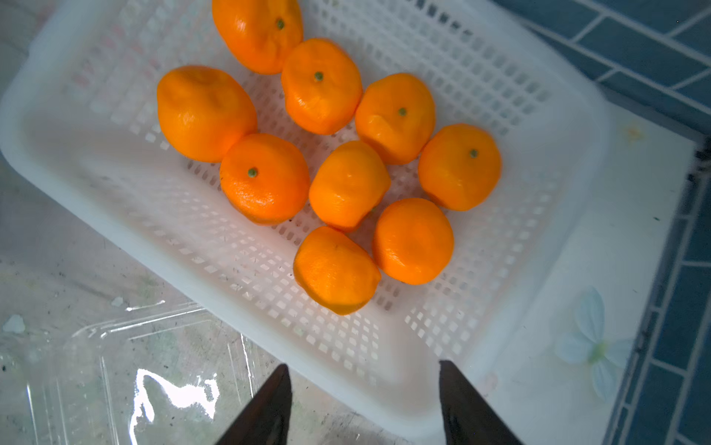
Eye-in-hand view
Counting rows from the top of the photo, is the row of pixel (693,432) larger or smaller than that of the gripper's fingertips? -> Larger.
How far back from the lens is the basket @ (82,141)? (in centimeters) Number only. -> 18.0
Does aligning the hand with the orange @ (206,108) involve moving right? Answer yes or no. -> No.
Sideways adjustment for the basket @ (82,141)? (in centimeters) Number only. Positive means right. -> -20.0
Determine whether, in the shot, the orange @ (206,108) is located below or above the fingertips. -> Above.
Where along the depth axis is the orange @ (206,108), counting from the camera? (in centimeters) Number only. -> 19.9
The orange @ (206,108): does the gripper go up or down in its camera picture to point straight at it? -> up
